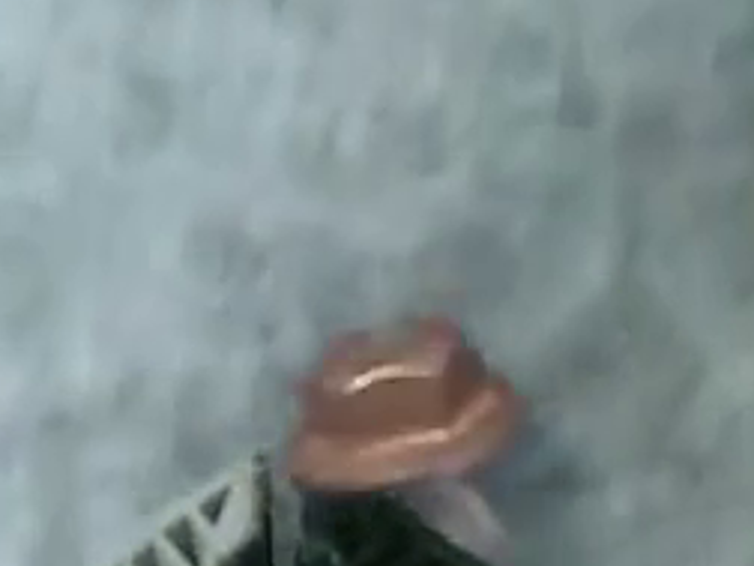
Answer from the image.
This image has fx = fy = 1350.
Before I do anything, I need to know how wide the bolt is.
-> 0.018 m
Work out how far the bolt is from the camera's viewpoint.
A: 0.172 m
B: 0.105 m
-> B: 0.105 m
